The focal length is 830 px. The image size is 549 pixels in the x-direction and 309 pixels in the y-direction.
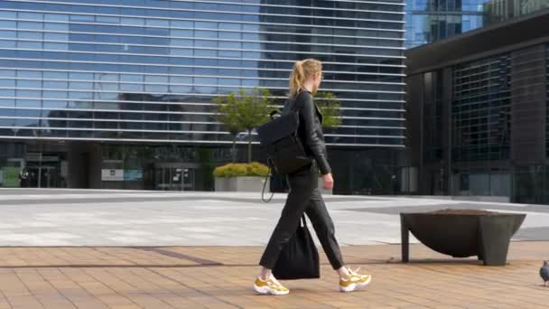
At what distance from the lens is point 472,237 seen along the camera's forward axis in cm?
873

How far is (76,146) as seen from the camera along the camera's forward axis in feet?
241

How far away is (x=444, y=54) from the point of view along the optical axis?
220 feet

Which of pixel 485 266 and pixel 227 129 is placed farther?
pixel 227 129

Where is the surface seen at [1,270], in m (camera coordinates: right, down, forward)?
(-2.53, 1.07, 7.63)

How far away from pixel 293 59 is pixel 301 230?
65.7 meters

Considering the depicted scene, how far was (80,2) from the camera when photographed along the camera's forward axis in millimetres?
67875

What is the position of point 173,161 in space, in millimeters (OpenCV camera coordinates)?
(-8592, 578, 70438)

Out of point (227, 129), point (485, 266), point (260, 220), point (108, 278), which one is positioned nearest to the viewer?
point (108, 278)

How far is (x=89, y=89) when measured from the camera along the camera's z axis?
67750 mm

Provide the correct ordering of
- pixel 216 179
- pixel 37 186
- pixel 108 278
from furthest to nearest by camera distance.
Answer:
pixel 37 186
pixel 216 179
pixel 108 278

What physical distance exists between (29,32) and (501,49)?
3714 cm

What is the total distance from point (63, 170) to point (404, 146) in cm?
3089

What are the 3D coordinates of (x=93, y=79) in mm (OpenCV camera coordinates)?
(-14875, -6121, 67812)

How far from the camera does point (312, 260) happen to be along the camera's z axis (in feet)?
20.9

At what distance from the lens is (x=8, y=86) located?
66312 mm

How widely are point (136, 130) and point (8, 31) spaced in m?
13.0

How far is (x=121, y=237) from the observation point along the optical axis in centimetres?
1220

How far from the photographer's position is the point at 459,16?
75.2m

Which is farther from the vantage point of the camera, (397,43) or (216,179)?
(397,43)

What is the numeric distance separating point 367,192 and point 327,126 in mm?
18176

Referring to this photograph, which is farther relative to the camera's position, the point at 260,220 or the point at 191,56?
the point at 191,56

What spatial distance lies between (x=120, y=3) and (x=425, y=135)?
28.5m
